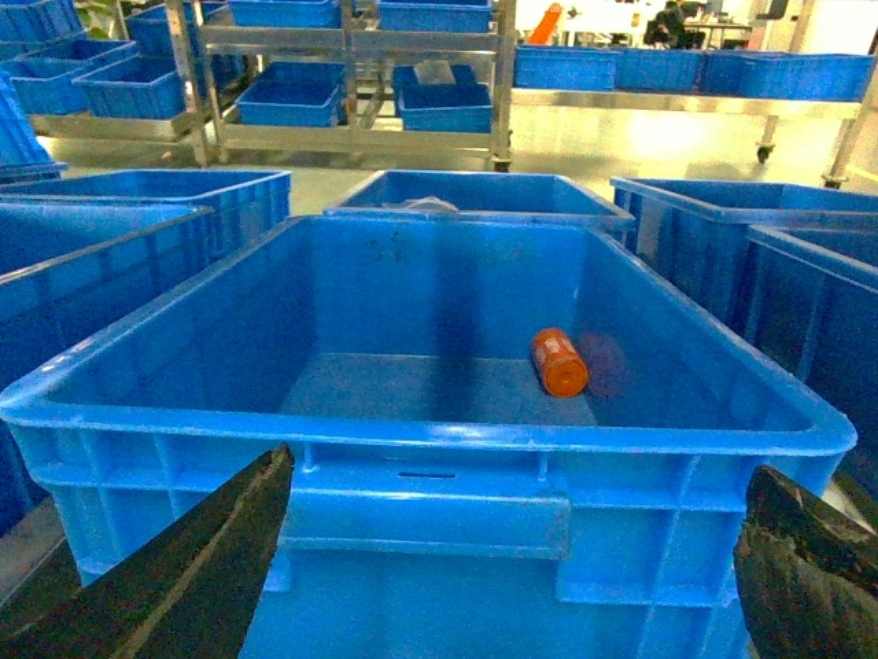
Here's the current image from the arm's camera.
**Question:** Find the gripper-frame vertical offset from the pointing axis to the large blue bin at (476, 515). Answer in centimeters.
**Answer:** 7.8 down

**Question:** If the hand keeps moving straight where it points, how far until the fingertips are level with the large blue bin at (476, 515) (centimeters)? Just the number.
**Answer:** 5.8

